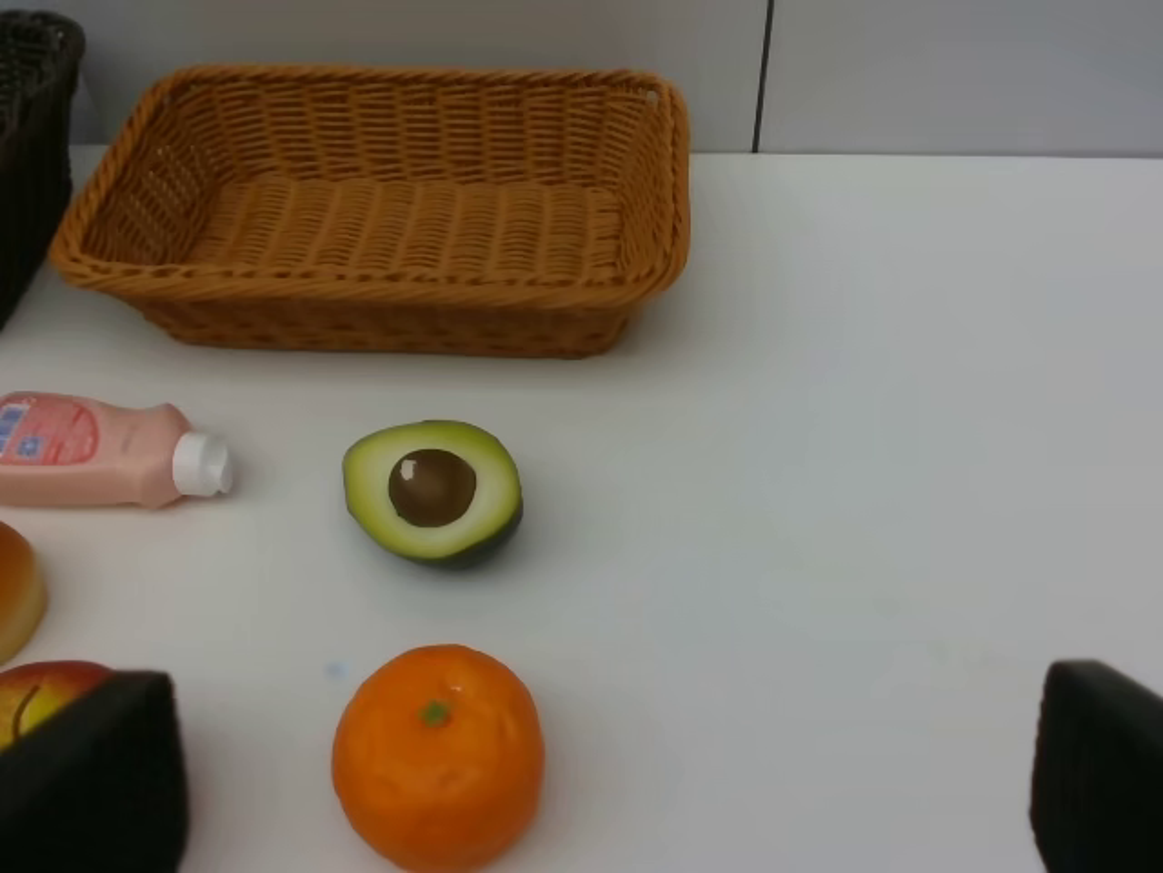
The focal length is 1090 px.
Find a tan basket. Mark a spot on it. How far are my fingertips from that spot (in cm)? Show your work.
Where the fingertips would meet: pixel (621, 726), depth ~ 12.0 cm
Tan basket: pixel (364, 324), depth ~ 52.0 cm
Ahead = object depth - fingertip depth = 52.0 - 12.0 = 40.0 cm
Right of the fingertips ~ -10.7 cm
Down from the fingertips ~ -8.8 cm
Straight-line distance = sqrt(ahead**2 + right**2 + down**2) = sqrt(40.0**2 + (-10.7)**2 + (-8.8)**2) = 42.3 cm
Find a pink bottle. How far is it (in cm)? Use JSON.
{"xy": [91, 450], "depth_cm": 47.5}
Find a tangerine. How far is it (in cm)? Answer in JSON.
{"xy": [437, 755], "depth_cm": 35.0}
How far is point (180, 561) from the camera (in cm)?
47.3
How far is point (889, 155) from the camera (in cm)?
66.3
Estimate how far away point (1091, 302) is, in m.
0.566
